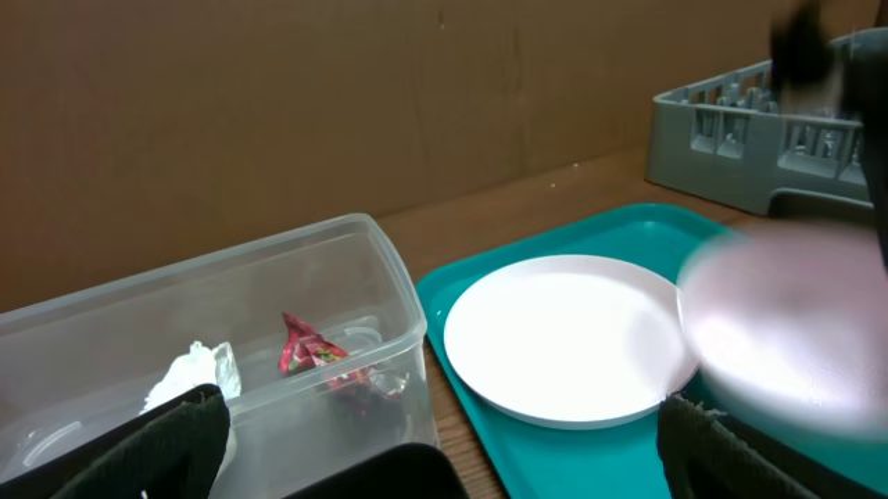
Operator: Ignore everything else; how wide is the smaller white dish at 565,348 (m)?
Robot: Around 0.170 meters, I'd say.
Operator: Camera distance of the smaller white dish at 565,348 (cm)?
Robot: It's roughly 33.7 centimeters from the lens.
